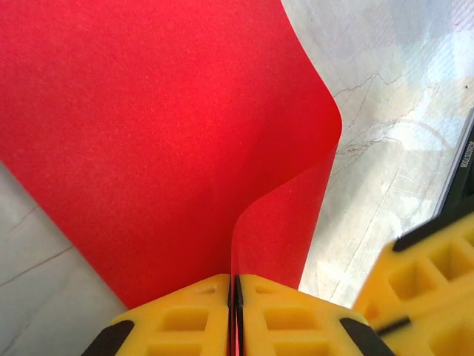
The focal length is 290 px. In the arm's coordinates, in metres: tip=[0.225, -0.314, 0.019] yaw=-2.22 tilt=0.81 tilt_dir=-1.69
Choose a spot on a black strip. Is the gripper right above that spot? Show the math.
Black strip: at (464, 159)
Spot straight below the gripper: (227, 285)
Error right in the picture ≈ 0.337 m
Error up in the picture ≈ 0.035 m
Picture right, in the arm's axes = (cos(yaw), sin(yaw)) = (cos(-2.22), sin(-2.22)) = (-0.605, -0.797)
Picture up, in the arm's axes = (-sin(yaw), cos(yaw)) = (0.797, -0.605)
Move = error right × picture right + error up × picture up = 0.337 × (-0.605, -0.797) + 0.035 × (0.797, -0.605) = (-0.176, -0.290) m
Target = tip + move = (0.225, -0.314) + (-0.176, -0.290) = (0.049, -0.604) m
Distance to move = √((-0.176)² + (-0.290)²) = 0.339 m
Lined up (within 0.02 m)? 0.339 ≥ 0.02, so no
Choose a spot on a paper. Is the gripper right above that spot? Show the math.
Paper: at (147, 133)
Spot straight below the gripper: (227, 285)
Error right in the picture ≈ -0.028 m
Error up in the picture ≈ 0.048 m
Picture right, in the arm's axes = (cos(yaw), sin(yaw)) = (cos(-2.22), sin(-2.22)) = (-0.605, -0.797)
Picture up, in the arm's axes = (-sin(yaw), cos(yaw)) = (0.797, -0.605)
Move = error right × picture right + error up × picture up = -0.028 × (-0.605, -0.797) + 0.048 × (0.797, -0.605) = (0.055, -0.007) m
Target = tip + move = (0.225, -0.314) + (0.055, -0.007) = (0.280, -0.321) m
Distance to move = √(0.055² + (-0.007)²) = 0.055 m
Lined up (within 0.02 m)? 0.055 ≥ 0.02, so no
